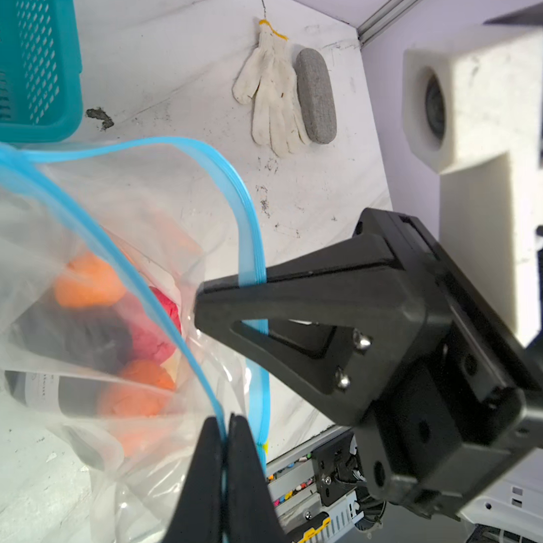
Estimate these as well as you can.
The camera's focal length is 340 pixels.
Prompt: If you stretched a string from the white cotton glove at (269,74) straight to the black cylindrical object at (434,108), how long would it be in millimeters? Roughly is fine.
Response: ~504mm

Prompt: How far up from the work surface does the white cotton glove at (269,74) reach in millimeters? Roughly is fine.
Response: ~16mm

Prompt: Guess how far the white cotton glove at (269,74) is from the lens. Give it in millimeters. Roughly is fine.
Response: ~548mm

